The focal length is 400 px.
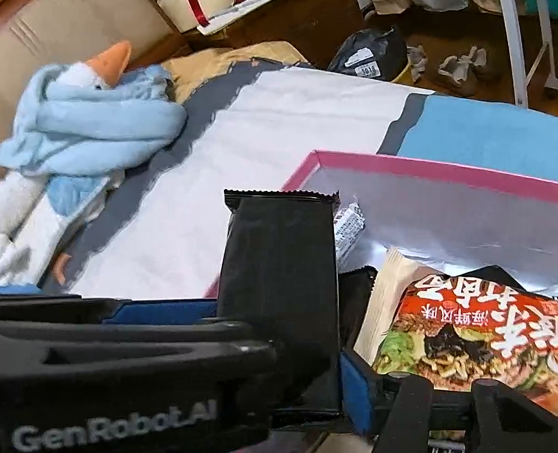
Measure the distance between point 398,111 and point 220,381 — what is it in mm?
479

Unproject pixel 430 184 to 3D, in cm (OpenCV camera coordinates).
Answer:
(9.9, -2.9, 25.2)

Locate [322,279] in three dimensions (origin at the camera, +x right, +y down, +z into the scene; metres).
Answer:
(0.017, 0.021, 0.160)

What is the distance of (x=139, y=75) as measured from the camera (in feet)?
2.499

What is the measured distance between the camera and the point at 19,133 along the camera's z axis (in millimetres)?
621

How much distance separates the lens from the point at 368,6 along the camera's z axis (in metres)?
1.483

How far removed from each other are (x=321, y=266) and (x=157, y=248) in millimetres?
384

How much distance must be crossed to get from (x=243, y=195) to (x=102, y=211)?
52.9 cm

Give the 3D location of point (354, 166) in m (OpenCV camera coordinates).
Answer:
(0.054, -0.043, 0.283)

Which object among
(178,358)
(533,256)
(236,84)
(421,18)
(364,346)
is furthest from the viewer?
(421,18)

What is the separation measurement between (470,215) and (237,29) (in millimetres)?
770

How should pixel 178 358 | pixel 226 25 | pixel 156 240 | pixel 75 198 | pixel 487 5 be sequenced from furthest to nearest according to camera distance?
pixel 487 5 > pixel 226 25 > pixel 75 198 > pixel 156 240 > pixel 178 358

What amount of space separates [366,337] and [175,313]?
0.088 metres

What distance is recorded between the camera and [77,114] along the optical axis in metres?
0.609

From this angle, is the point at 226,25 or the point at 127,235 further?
the point at 226,25

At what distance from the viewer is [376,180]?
28.1cm

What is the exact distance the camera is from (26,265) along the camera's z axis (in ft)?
1.968

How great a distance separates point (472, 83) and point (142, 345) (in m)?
1.316

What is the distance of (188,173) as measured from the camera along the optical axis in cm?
59.4

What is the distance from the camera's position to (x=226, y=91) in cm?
72.0

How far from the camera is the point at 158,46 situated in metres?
0.929

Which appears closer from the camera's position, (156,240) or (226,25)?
(156,240)
